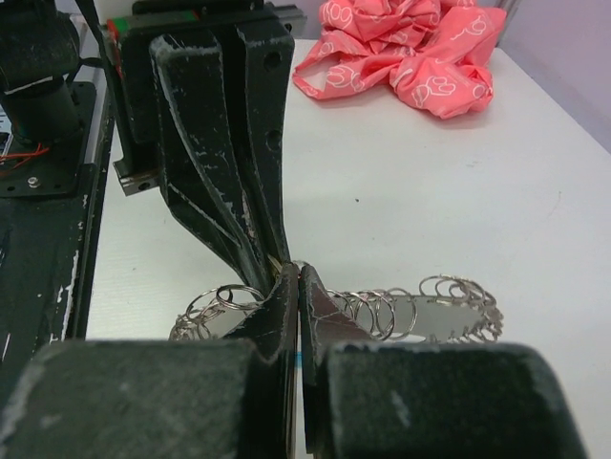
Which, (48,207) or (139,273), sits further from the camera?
(48,207)

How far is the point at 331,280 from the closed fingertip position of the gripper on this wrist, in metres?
0.207

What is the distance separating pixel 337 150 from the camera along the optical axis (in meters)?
0.472

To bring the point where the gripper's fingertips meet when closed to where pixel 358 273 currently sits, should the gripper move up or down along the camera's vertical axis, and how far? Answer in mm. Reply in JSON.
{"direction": "down", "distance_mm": 24}

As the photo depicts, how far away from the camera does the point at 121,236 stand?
35.0 centimetres

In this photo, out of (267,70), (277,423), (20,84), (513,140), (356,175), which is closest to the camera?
(277,423)

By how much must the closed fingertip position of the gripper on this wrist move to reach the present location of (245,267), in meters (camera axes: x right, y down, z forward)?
(-0.027, 0.001, 0.029)

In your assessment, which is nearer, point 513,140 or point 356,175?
point 356,175

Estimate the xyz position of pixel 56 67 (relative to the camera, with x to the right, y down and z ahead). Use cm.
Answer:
(-22.7, -14.9, 33.7)

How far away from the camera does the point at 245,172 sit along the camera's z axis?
6.25 inches

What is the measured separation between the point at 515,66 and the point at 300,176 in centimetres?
54.4

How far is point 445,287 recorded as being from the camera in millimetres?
366

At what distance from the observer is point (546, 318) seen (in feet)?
1.179

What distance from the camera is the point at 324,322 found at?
8.8 cm

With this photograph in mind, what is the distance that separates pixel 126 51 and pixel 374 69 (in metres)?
0.495

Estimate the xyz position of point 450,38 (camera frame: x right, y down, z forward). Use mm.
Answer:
(231, -305, 589)

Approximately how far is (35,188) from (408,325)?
373mm

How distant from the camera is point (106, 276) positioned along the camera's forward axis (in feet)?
1.060

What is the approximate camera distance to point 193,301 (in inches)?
12.09

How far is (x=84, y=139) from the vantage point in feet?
1.352

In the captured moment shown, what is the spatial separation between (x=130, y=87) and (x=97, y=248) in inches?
10.04

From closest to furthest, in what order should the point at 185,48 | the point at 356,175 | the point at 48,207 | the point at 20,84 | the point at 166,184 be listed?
the point at 185,48 < the point at 166,184 < the point at 20,84 < the point at 48,207 < the point at 356,175

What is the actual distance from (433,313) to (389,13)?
1.820 ft

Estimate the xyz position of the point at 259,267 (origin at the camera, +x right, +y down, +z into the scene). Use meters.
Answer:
(-0.021, 0.016, 0.168)

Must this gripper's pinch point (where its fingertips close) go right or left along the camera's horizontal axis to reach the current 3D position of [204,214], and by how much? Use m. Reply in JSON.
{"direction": "left", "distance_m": 0.046}

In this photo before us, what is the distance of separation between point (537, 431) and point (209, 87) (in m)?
0.129

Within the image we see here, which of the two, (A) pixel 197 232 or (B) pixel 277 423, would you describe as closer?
(B) pixel 277 423
